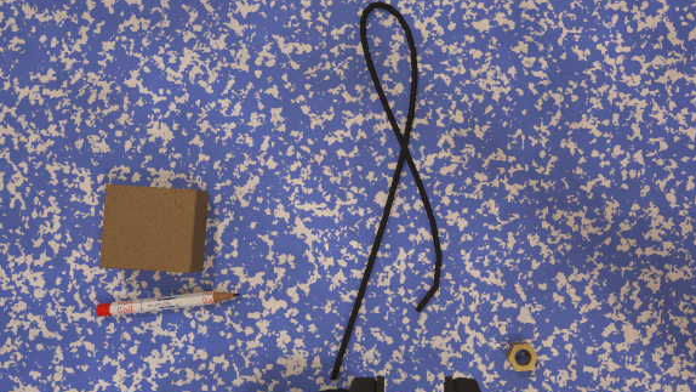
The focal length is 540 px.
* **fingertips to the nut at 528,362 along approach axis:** 22.3 cm
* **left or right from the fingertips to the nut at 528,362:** right
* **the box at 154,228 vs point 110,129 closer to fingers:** the box at 154,228
